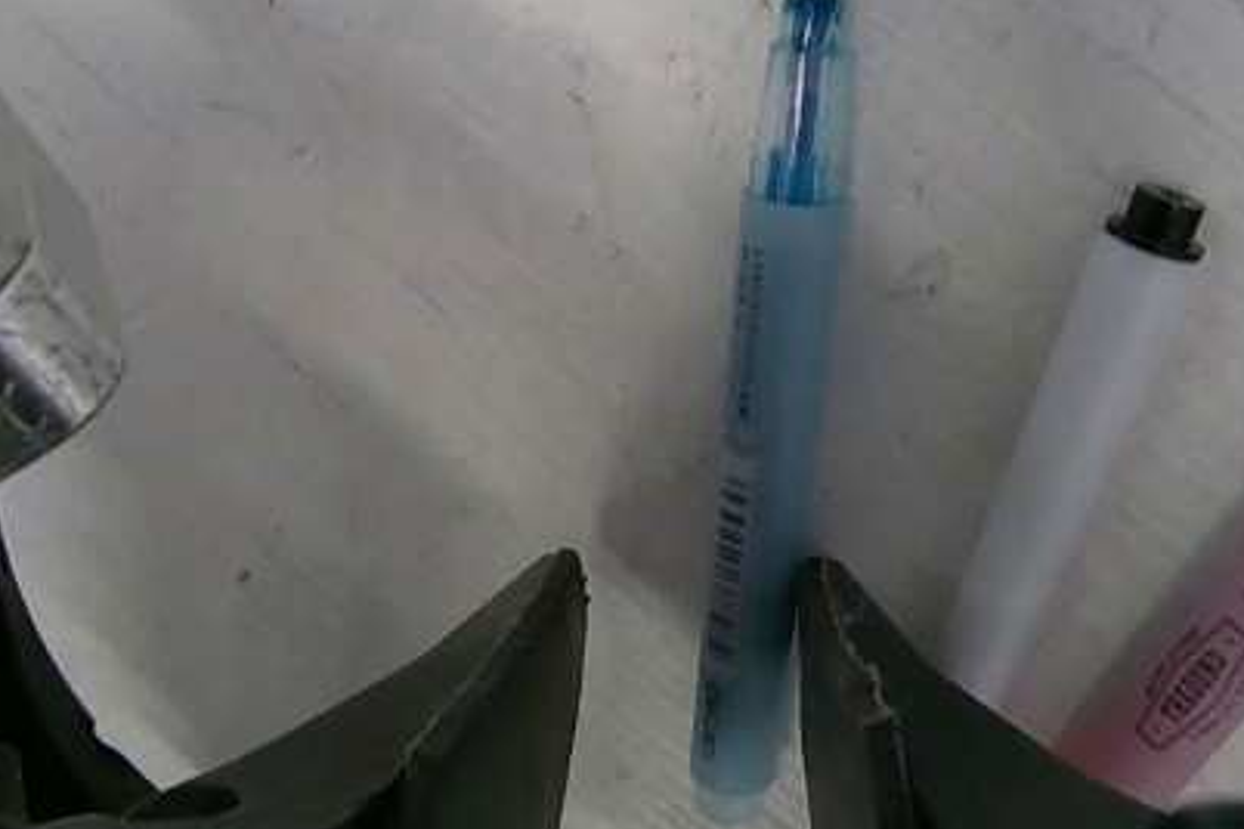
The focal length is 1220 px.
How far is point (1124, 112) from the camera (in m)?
0.119
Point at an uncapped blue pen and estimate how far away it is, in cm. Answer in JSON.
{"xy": [765, 400], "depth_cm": 13.7}
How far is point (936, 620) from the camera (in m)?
0.146
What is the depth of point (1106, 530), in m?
0.134
